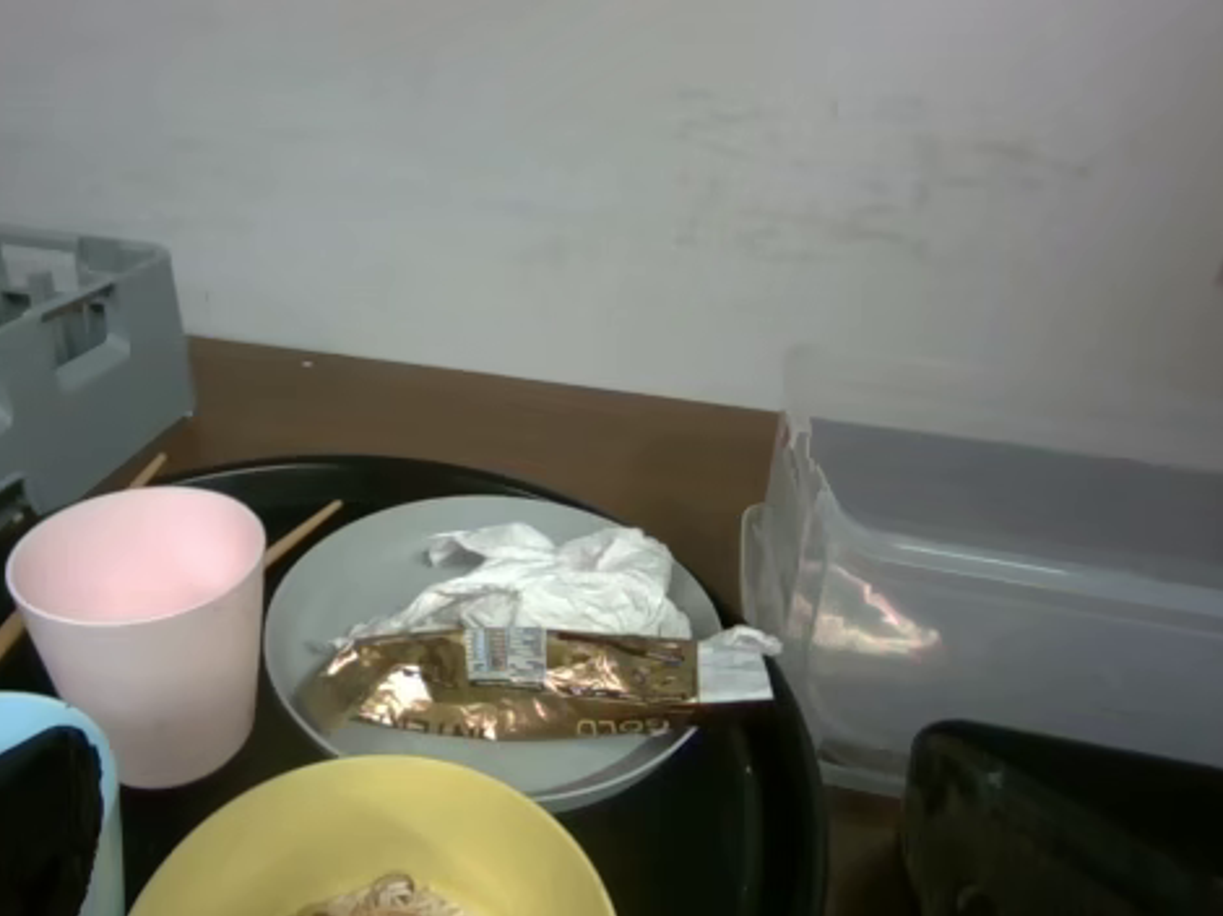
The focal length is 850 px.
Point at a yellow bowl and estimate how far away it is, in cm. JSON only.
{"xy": [352, 821], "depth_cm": 25.0}
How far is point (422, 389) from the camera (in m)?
0.613
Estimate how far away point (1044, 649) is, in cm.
27.4
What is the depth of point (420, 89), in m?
0.558
